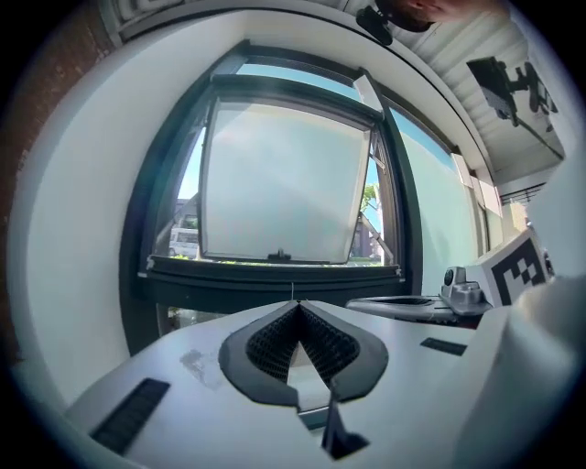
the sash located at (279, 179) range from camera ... 62 cm
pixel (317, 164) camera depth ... 64 cm
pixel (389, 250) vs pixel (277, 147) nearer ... pixel (389, 250)
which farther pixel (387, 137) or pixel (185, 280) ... pixel (387, 137)
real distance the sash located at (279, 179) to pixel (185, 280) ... 55 cm
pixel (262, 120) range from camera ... 53 cm
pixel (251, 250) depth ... 67 cm
